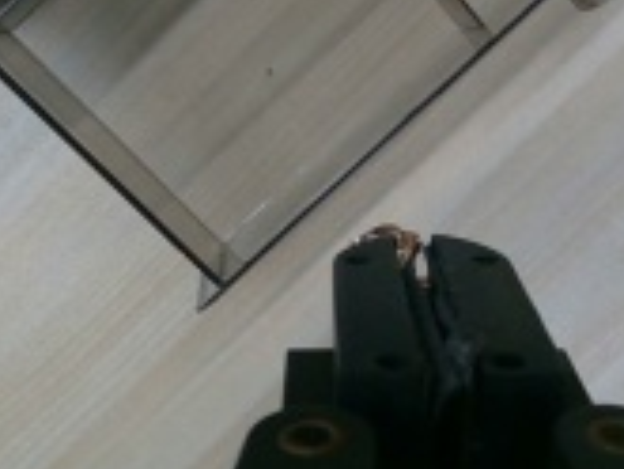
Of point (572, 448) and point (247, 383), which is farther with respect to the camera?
point (247, 383)

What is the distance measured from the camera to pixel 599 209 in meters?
0.215

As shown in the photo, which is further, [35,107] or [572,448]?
[35,107]

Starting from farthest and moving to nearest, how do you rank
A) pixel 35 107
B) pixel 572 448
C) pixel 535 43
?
pixel 535 43 → pixel 35 107 → pixel 572 448

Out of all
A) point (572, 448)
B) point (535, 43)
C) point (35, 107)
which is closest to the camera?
point (572, 448)

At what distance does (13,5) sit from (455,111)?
0.111 meters

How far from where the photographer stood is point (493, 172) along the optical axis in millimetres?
213

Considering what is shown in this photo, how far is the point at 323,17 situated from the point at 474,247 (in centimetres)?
10.4

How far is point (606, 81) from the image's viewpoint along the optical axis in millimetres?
209

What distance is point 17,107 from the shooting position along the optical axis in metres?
0.205

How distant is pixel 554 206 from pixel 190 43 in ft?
0.335

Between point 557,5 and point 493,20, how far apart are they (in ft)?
0.055

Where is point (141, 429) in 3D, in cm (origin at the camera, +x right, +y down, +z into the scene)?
(-4.5, 5.2, 22.2)

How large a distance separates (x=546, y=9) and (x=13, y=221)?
0.475ft

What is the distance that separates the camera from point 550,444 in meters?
0.071

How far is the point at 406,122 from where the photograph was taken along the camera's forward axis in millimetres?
205

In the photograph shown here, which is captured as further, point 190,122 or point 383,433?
point 190,122

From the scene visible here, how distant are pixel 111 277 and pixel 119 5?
2.67 inches

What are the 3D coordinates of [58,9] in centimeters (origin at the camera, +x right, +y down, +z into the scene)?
(-6.1, -5.4, 20.1)

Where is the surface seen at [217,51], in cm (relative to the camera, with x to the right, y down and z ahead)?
(-2.3, -4.5, 20.4)

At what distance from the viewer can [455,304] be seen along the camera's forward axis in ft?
0.302

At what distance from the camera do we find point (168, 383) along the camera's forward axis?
0.720 ft

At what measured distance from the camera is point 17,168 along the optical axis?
208 mm
